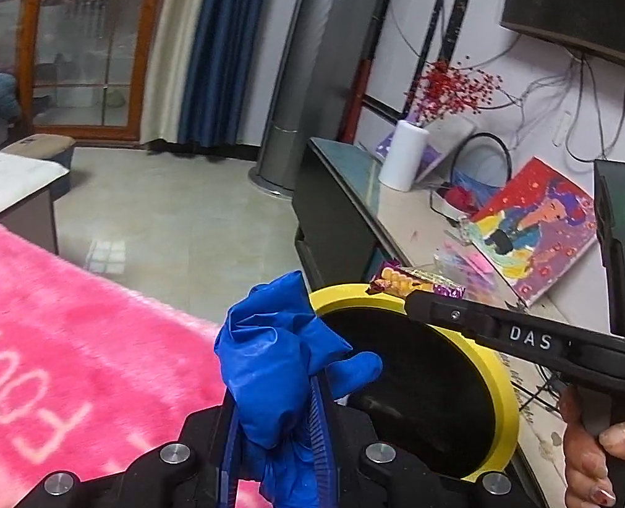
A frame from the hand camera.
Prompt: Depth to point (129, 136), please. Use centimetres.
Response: roughly 198.6 centimetres

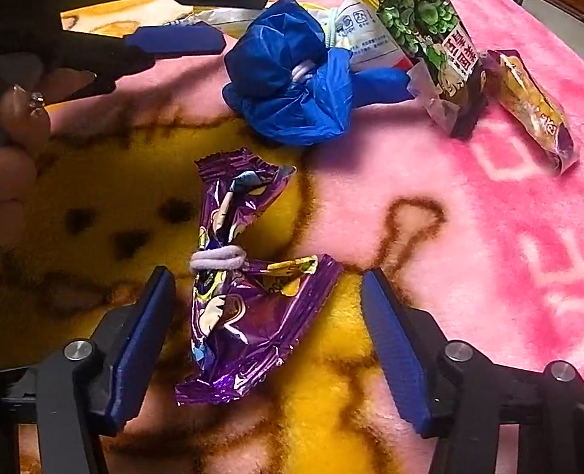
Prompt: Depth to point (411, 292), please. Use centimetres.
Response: roughly 12.3 centimetres

